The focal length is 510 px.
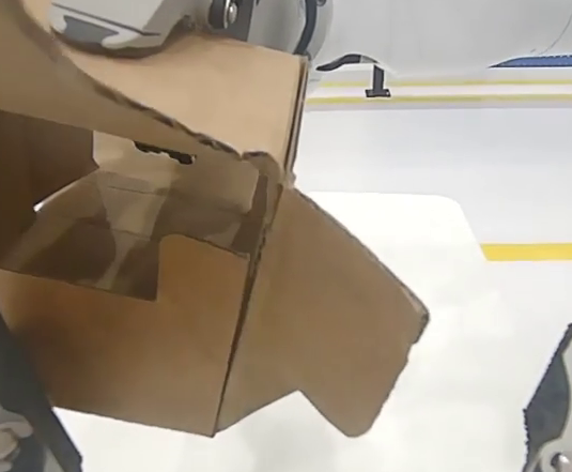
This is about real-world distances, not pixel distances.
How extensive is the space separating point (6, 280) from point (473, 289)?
455mm

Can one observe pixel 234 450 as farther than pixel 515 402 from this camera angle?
No

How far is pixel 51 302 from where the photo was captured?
10.8 cm

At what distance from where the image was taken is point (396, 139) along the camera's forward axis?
8.293 ft

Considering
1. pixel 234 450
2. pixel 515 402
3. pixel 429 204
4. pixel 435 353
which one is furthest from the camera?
pixel 429 204

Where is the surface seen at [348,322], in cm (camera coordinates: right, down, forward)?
(1.3, 1.8, 10.4)

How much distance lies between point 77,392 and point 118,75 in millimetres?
73

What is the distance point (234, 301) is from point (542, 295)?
154.9 centimetres

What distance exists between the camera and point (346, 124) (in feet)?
8.98

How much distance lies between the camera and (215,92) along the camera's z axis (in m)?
0.10

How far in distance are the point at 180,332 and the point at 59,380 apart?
0.120 feet

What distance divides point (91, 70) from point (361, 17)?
8.84 inches

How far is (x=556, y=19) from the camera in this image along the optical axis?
34.5 cm

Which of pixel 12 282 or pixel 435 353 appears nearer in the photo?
pixel 12 282

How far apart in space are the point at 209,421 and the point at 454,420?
11.26 inches

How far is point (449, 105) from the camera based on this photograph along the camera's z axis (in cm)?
293.8

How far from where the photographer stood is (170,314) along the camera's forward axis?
0.349 feet

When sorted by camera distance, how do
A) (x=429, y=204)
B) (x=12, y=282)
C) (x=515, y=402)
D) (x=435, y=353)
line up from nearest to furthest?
(x=12, y=282)
(x=515, y=402)
(x=435, y=353)
(x=429, y=204)

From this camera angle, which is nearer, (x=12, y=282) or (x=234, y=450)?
(x=12, y=282)

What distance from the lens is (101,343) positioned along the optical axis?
11.2 cm

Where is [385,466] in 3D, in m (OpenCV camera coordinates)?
(0.066, 0.151, 0.319)

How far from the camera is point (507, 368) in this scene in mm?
398

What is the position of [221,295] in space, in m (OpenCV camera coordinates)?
(-0.013, 0.012, 0.103)
